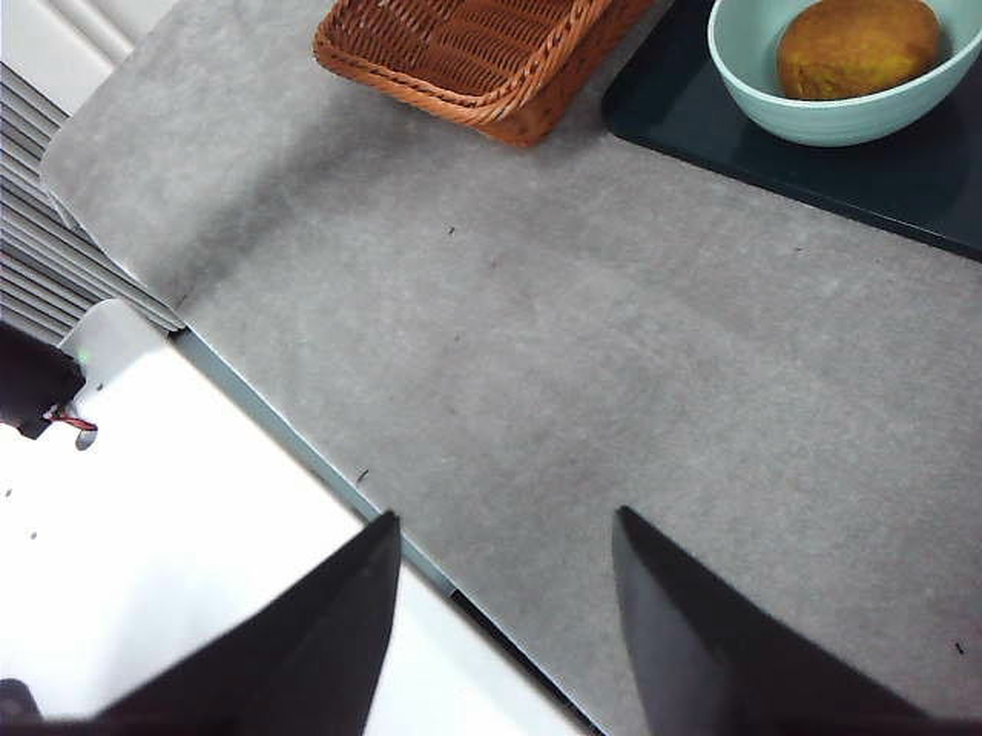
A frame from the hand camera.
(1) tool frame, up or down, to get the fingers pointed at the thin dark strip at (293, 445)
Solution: down
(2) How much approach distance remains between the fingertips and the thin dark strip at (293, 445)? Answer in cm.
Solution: 25.9
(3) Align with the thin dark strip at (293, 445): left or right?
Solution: left
